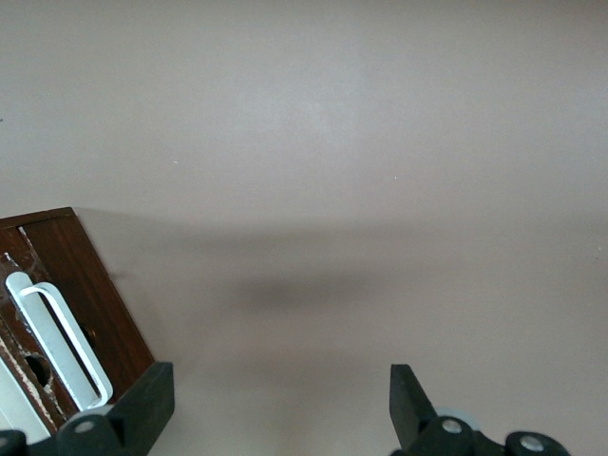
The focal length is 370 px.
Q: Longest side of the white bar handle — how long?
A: 18.6 cm.
